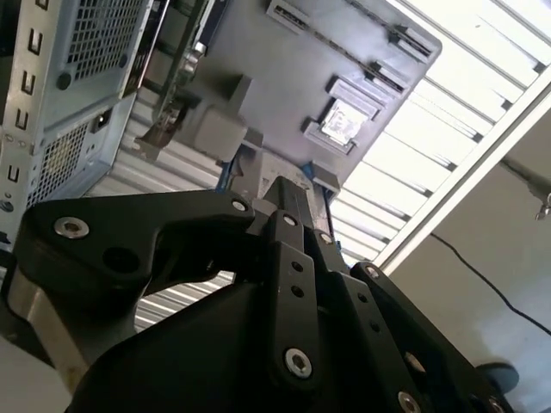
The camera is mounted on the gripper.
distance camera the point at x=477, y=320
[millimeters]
approximately 1648 mm
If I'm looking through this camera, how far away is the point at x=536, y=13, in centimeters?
approximately 30.5 cm
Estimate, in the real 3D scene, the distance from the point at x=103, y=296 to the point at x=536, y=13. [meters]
approximately 0.408 m
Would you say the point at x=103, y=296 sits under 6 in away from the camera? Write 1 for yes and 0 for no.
1
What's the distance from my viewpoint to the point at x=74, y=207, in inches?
approximately 3.0 in
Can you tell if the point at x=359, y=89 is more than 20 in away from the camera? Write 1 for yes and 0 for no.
0
